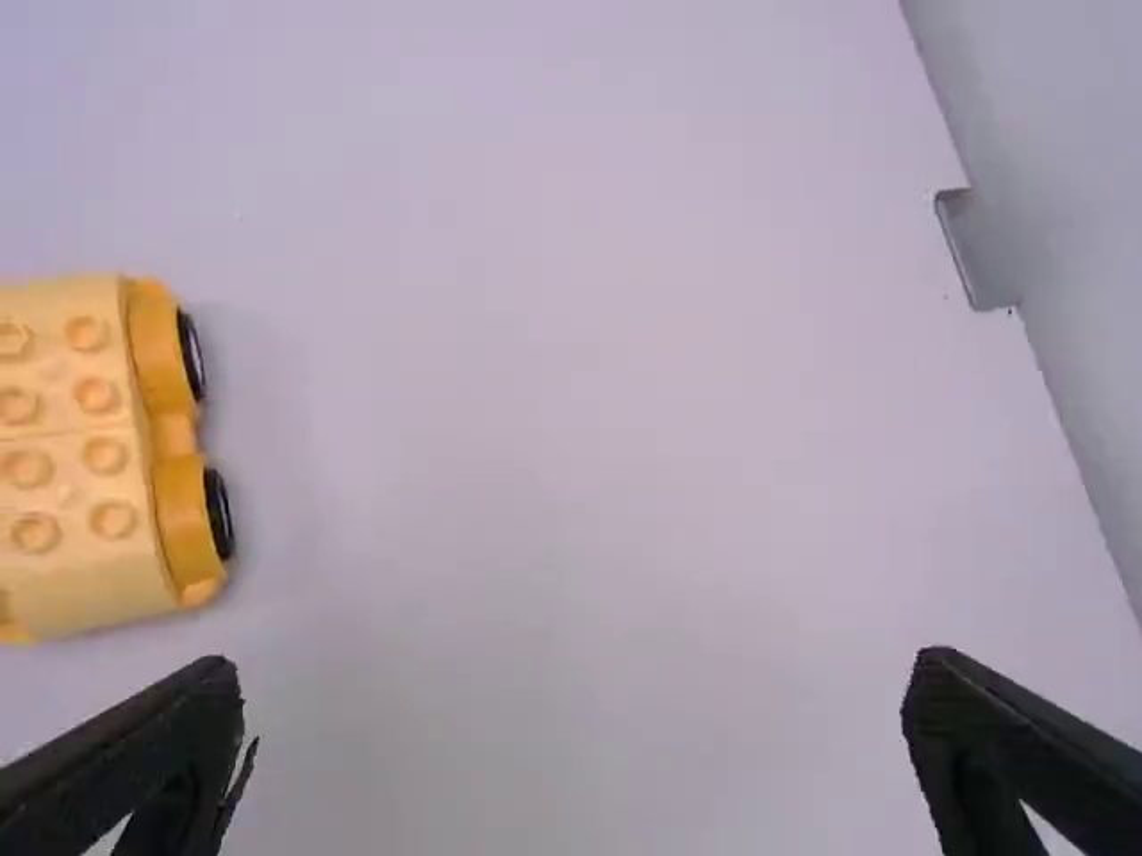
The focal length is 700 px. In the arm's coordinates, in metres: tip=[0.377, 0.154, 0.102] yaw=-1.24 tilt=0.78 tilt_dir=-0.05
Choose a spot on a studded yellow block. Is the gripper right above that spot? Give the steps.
Studded yellow block: pixel (109, 543)
Spot straight below the gripper: (428, 654)
Offset right in the picture ≈ -0.083 m
Offset up in the picture ≈ 0.029 m
Picture right, in the arm's axes = (cos(yaw), sin(yaw)) = (cos(-1.24), sin(-1.24)) = (0.325, -0.946)
Picture up, in the arm's axes = (-sin(yaw), cos(yaw)) = (0.946, 0.325)
Move = offset right × picture right + offset up × picture up = -0.083 × (0.325, -0.946) + 0.029 × (0.946, 0.325) = (0.000, 0.088) m
Target = tip + move = (0.377, 0.154) + (0.000, 0.088) = (0.377, 0.242) m
Length of the move = √(0.000² + 0.088²) = 0.088 m
Lined up (within 0.02 m)? 0.088 ≥ 0.02, so no
